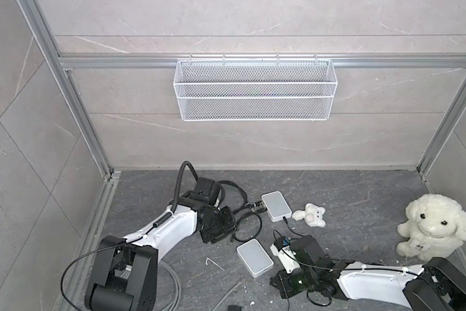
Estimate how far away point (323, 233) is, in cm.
105.5
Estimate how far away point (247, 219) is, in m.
1.091
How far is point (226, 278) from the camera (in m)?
0.953
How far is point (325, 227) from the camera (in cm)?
106.2
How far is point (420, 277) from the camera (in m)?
0.527
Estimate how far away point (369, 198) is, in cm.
115.5
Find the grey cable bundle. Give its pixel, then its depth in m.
(179, 293), 0.910 m
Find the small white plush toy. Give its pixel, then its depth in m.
(312, 215), 1.054 m
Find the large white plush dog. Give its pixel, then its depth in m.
(434, 229), 0.870 m
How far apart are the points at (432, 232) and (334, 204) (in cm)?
33.0
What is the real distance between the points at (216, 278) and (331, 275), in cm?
38.4
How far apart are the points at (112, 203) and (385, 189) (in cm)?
95.8
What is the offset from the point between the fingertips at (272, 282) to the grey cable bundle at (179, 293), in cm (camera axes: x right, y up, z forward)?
-25.7, -2.5, -1.8
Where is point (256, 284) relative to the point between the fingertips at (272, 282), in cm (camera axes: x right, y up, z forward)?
-4.6, -1.1, 1.8
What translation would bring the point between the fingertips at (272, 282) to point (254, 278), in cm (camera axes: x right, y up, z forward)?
-4.9, 0.4, 2.7
